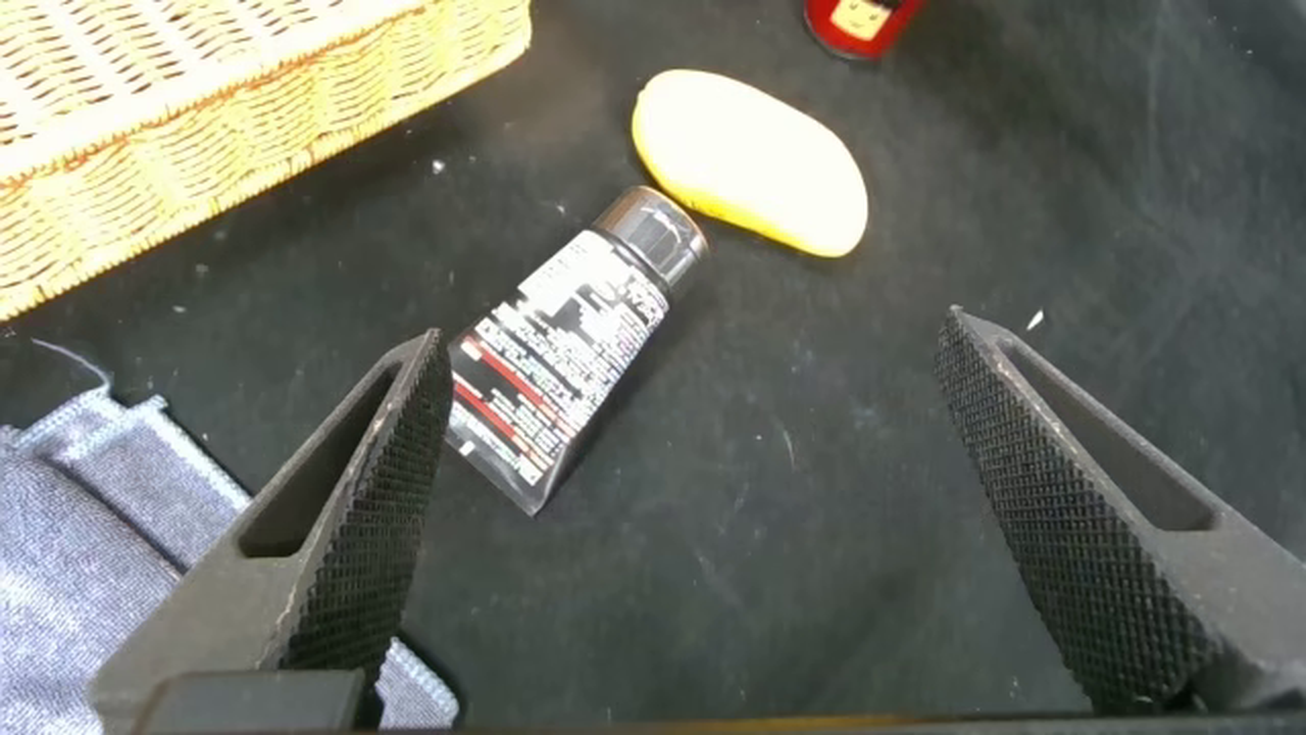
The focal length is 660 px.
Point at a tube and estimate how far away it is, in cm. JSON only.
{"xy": [572, 337], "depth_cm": 25.7}
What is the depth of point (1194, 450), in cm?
36.1
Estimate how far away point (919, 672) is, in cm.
27.7
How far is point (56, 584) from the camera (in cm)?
19.4
